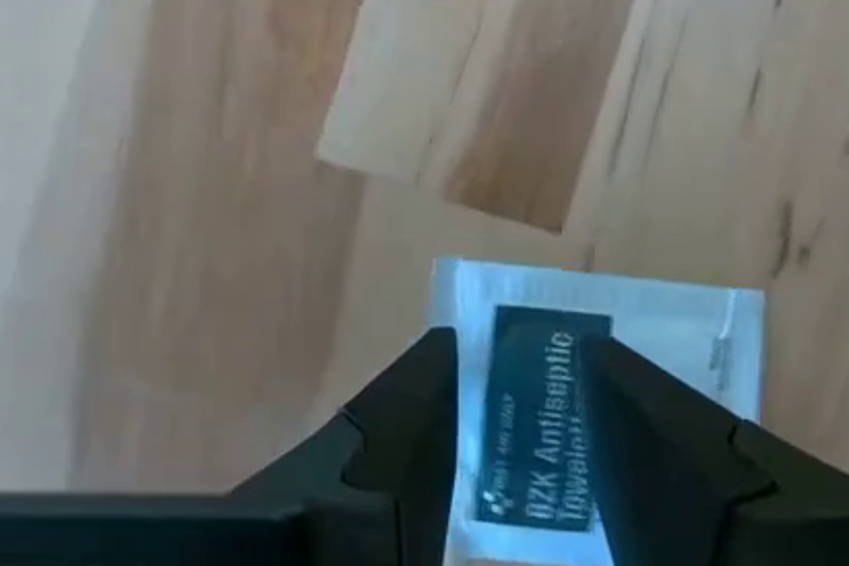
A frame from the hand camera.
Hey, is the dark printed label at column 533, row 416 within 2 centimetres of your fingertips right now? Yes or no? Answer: Yes.
